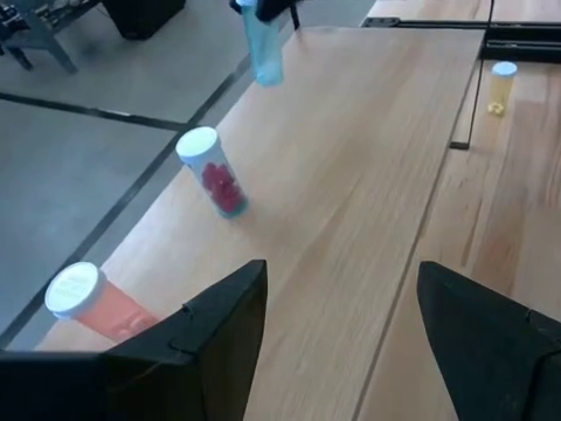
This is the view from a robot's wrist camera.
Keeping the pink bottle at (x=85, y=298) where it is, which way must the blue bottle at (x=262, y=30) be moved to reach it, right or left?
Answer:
left
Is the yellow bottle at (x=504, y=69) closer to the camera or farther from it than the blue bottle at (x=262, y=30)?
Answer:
farther
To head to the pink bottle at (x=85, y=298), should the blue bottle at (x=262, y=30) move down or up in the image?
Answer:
down
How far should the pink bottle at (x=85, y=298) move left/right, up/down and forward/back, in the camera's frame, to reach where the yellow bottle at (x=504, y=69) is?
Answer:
right: 12.9 inches, up: 8.2 inches and forward: 10.7 inches
